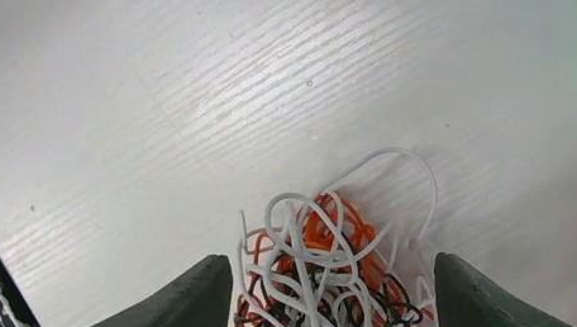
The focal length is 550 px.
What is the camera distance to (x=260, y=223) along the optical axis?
0.808 ft

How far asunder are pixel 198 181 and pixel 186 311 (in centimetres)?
15.3

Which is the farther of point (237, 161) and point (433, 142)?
point (237, 161)

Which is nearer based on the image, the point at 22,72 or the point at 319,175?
the point at 319,175

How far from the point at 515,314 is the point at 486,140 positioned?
0.13 metres

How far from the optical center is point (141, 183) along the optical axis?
26.2cm

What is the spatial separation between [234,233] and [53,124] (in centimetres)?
10.3

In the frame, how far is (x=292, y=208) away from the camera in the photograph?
216 mm

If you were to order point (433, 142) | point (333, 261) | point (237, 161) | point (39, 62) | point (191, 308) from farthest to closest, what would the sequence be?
point (39, 62) > point (237, 161) > point (433, 142) > point (333, 261) > point (191, 308)

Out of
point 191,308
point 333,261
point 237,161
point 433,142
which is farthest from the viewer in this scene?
point 237,161

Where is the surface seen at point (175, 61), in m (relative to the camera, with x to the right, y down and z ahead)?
(-0.049, -0.045, 0.251)

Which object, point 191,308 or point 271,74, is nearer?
point 191,308

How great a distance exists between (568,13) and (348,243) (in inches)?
4.75

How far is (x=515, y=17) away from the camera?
0.21 m

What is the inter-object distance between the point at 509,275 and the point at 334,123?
3.79 inches

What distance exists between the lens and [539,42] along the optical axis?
0.674 ft

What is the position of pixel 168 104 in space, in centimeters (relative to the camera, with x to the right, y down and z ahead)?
(-5.3, -2.6, 25.4)

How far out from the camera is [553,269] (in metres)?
0.21

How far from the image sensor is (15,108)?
0.28m

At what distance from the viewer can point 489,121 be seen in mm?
213

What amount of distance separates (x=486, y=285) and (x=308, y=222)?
0.11 meters

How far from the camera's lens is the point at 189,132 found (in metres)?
0.25

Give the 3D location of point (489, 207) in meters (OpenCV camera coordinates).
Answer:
(0.082, 0.018, 0.216)
